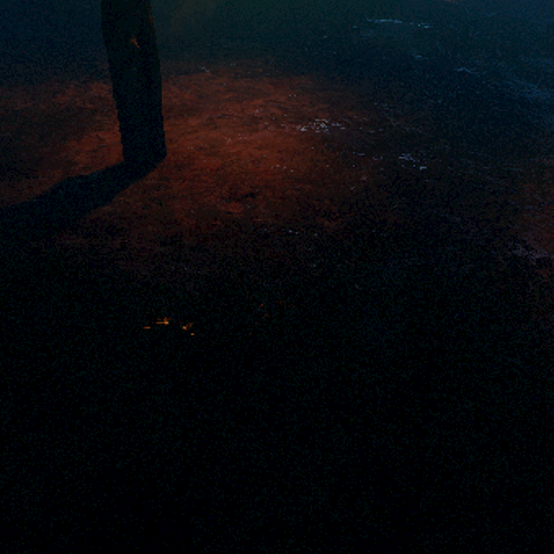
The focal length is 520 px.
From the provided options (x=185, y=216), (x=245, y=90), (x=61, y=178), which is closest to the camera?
(x=185, y=216)

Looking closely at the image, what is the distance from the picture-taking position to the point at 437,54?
38.5 ft

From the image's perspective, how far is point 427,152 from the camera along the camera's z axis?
752 cm

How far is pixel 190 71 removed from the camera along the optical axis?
959 centimetres

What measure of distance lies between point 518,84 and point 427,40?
9.38ft

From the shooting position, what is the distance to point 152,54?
6.20m

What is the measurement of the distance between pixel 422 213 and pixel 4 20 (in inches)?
366

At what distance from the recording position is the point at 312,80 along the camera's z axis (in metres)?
9.55

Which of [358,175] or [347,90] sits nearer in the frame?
[358,175]

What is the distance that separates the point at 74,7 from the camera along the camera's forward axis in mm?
10831

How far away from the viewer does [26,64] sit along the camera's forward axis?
921 cm

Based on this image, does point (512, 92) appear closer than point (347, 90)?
No

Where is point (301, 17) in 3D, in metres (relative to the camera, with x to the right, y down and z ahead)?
(0.69, -6.08, 12.72)

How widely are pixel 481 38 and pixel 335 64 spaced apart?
518 centimetres

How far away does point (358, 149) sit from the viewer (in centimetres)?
742

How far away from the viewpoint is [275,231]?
576 cm

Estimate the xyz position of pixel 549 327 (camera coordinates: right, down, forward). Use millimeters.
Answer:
(2619, 477, 4661)

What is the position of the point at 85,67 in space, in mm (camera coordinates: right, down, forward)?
(-3045, -3420, 9377)

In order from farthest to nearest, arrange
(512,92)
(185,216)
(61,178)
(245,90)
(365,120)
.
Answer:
(512,92) > (245,90) > (365,120) > (61,178) > (185,216)

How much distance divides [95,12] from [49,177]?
5.90 meters

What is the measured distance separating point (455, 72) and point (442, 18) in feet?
18.2

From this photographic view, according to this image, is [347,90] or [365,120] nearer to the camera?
[365,120]

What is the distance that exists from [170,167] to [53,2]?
588 cm
